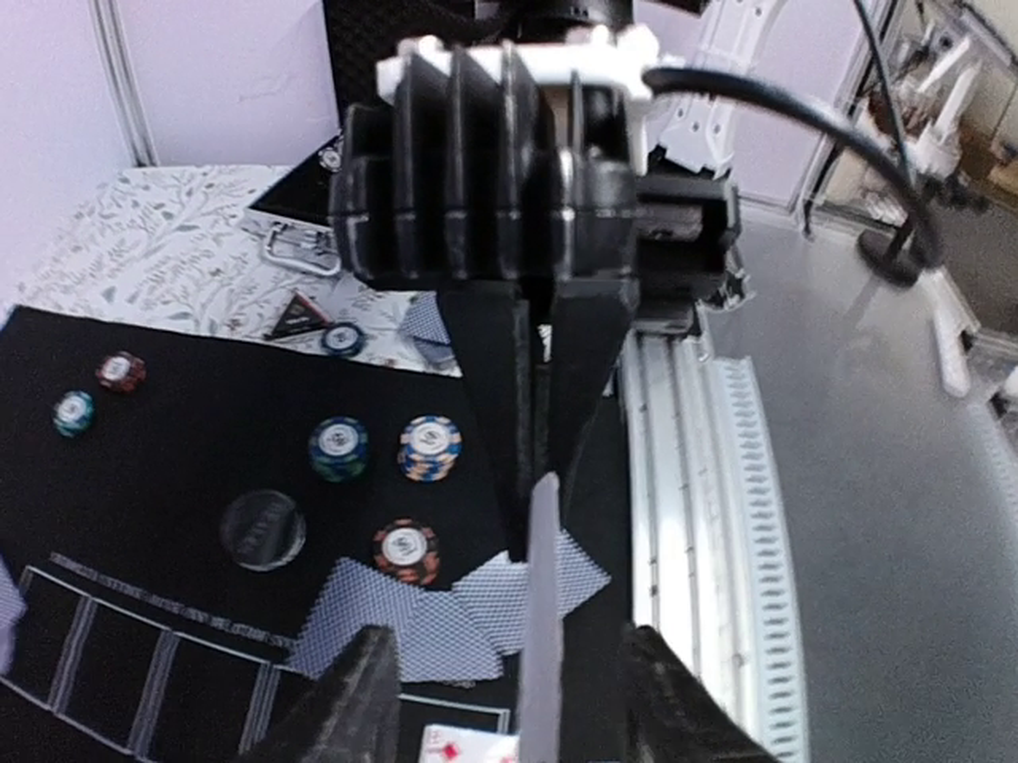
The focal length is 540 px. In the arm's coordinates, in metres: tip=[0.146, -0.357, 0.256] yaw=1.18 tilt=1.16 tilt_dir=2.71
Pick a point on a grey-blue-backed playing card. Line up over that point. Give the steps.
Grey-blue-backed playing card: pixel (447, 647)
Spot straight below the gripper: (464, 725)
Error right in the image ≈ -0.012 m
Error up in the image ≈ 0.049 m
Image right, in the arm's axes = (cos(yaw), sin(yaw)) = (cos(1.18), sin(1.18)) = (0.381, 0.925)
Image up, in the arm's axes = (-sin(yaw), cos(yaw)) = (-0.925, 0.381)
Move = error right × image right + error up × image up = -0.012 × (0.381, 0.925) + 0.049 × (-0.925, 0.381) = (-0.050, 0.008) m
Goal = tip + move = (0.146, -0.357) + (-0.050, 0.008) = (0.096, -0.349) m
Distance to move = √((-0.050)² + 0.008²) = 0.051 m
Lined up before the move (within 0.02 m)? 0.051 ≥ 0.02, so no
